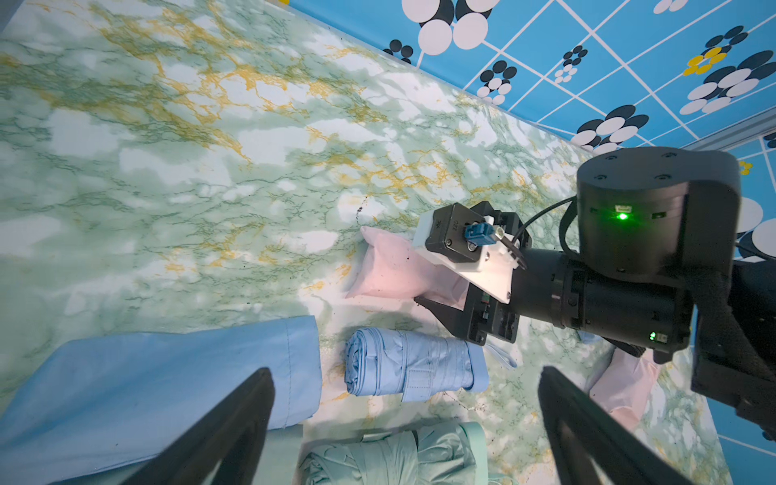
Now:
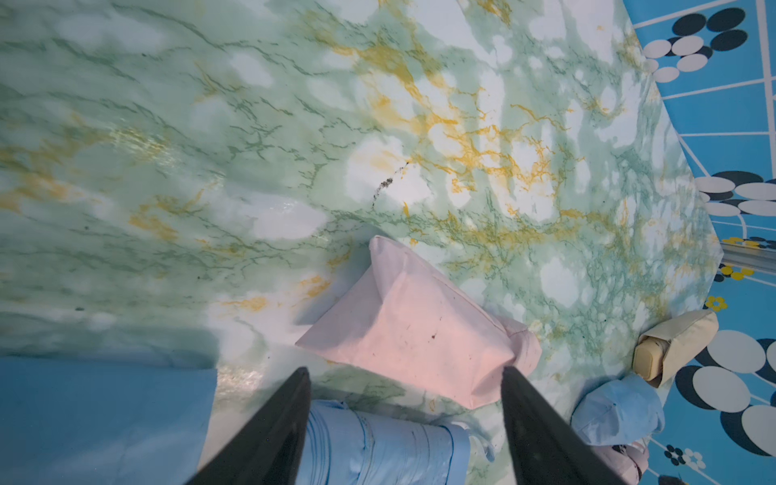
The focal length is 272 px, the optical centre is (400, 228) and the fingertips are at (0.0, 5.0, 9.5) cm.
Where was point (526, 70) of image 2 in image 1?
[408, 134]
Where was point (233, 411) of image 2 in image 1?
[327, 347]
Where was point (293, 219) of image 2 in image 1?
[322, 239]
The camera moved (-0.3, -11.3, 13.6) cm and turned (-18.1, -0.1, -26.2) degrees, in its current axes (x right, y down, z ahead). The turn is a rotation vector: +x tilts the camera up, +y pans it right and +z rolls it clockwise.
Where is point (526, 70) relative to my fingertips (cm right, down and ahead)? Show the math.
Same point in image 1: (408, 134)
Lens distortion: small, but non-square pixels can throw off triangulation
Depth ≈ 21.3 cm
Right of the camera ≈ 9.9 cm
Down from the camera ≈ -11.6 cm
Offset = (right, down, depth) − fingertips = (9.9, -11.6, 21.3) − (0.0, 5.0, 9.5) = (9.9, -16.6, 11.8) cm
If I closed now, would that point be between the fingertips? no
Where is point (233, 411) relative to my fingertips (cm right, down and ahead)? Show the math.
Same point in image 1: (327, 347)
Lens distortion: small
Without the rotation = (327, 347) rotated by (18.1, 0.1, 26.2) degrees = (308, 217)
Disparity in y = 217 − 411 = -194 px
Pixels from centre = 217 − 228 = -11 px
Depth = (focal length × move down − pixels from centre × move ahead) ÷ disparity = (272 × (-11.3) − (-11) × 13.6) ÷ (-194) = (-3073.6 − (-149.6)) ÷ (-194) = -2924 ÷ (-194) = 15.1 cm
Right of the camera ≈ -9.4 cm
Down from the camera ≈ 9.6 cm
Offset = (right, down, depth) − fingertips = (-9.4, 9.6, 15.1) − (0.0, 5.0, 9.5) = (-9.4, 4.6, 5.6) cm
If I closed now, would that point be between the fingertips? no
